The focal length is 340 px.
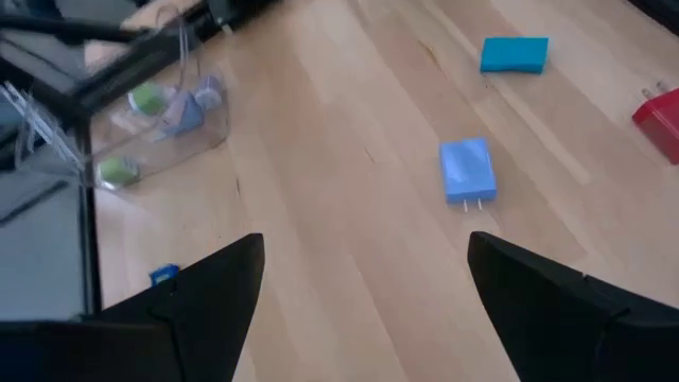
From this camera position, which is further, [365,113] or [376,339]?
[365,113]

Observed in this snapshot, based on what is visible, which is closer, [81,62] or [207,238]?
[207,238]

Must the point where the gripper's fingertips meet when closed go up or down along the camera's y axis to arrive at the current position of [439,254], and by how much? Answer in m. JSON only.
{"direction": "down", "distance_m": 0.045}

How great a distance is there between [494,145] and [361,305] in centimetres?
21.1

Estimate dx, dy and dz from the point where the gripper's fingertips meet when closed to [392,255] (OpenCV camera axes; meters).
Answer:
(0.044, 0.048, 0.238)

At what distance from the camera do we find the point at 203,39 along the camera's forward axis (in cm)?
57.0

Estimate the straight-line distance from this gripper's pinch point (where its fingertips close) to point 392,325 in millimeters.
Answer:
245

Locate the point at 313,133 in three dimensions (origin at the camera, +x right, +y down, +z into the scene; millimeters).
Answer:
(-31, -70, 432)

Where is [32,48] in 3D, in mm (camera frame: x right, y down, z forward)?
(-508, -233, 567)

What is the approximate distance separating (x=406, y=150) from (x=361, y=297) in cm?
16.5

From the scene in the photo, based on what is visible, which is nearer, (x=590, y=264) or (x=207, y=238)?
(x=590, y=264)

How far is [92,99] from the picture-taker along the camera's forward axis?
593mm

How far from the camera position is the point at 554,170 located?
0.33 m

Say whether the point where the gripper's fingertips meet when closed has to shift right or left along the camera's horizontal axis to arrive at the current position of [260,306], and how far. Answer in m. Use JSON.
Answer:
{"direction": "left", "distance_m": 0.095}

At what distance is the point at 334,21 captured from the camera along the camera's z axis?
0.49 m

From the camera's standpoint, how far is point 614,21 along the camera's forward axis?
0.36 metres

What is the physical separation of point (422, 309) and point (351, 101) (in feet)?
0.84

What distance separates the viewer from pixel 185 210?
456mm

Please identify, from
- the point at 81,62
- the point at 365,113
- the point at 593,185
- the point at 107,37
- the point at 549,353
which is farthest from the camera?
the point at 81,62

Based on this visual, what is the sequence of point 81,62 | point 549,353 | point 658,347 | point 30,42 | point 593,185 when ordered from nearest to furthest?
point 658,347, point 549,353, point 593,185, point 30,42, point 81,62

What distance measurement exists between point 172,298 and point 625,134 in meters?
0.40

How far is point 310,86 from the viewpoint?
0.46 meters

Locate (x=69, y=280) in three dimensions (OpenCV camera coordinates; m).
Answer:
(-0.375, 0.129, 0.477)

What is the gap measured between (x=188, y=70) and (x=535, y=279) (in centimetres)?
48.6

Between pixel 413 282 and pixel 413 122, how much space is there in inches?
6.99

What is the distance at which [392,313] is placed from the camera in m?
0.33

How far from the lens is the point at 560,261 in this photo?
29.8 centimetres
